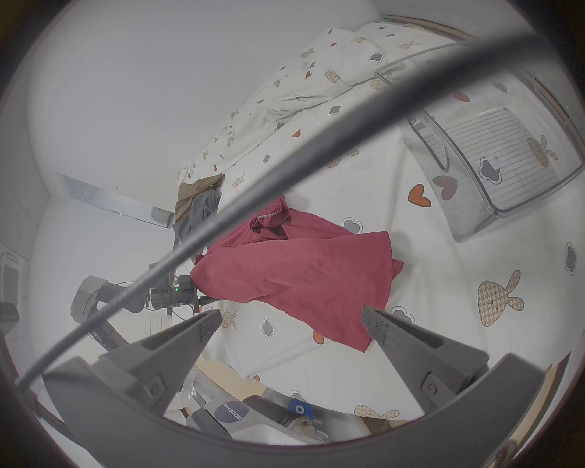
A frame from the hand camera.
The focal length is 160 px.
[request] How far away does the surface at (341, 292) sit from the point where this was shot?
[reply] Around 20.8 cm.
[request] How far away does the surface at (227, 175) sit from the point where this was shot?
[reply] Around 75.1 cm.
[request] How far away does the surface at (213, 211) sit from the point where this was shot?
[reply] Around 68.3 cm.
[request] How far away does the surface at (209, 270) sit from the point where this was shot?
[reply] Around 36.1 cm.
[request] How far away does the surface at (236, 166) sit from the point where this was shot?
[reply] Around 71.8 cm.
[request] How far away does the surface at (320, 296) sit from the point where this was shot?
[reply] Around 24.0 cm.
